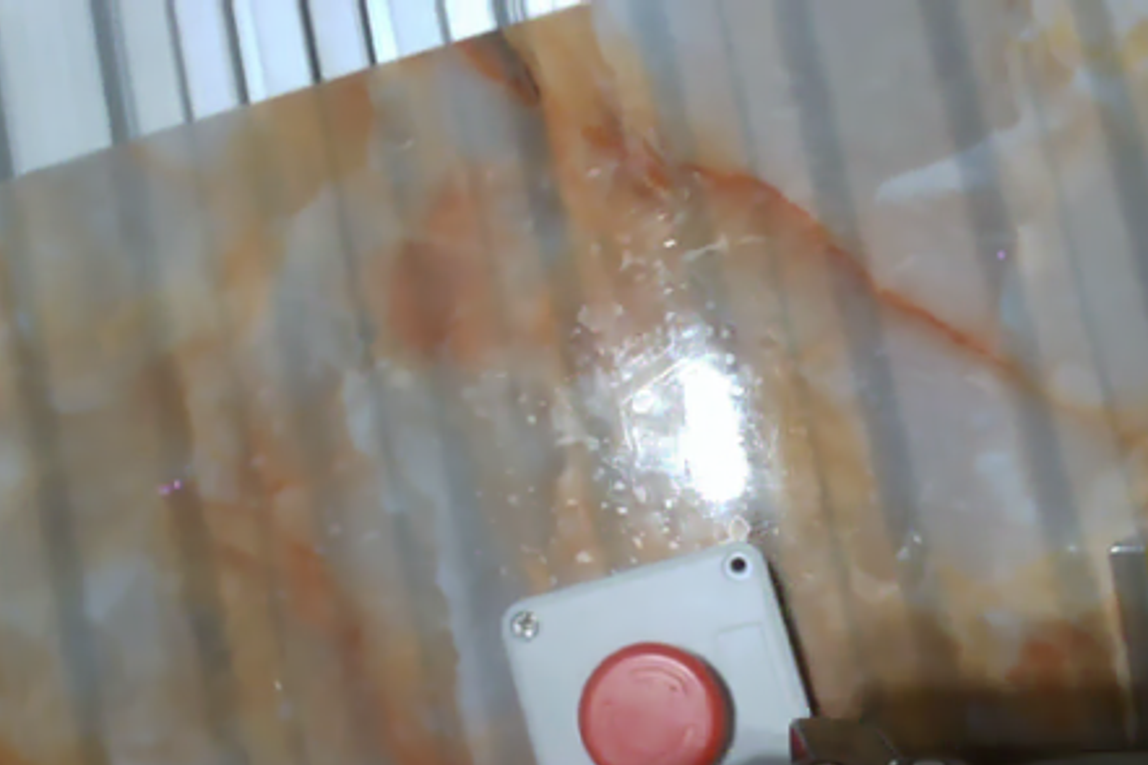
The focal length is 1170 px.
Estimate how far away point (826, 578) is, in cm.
36.8
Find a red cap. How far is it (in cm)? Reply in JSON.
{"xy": [654, 716], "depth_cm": 27.4}
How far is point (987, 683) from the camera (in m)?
0.361
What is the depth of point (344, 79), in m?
0.397
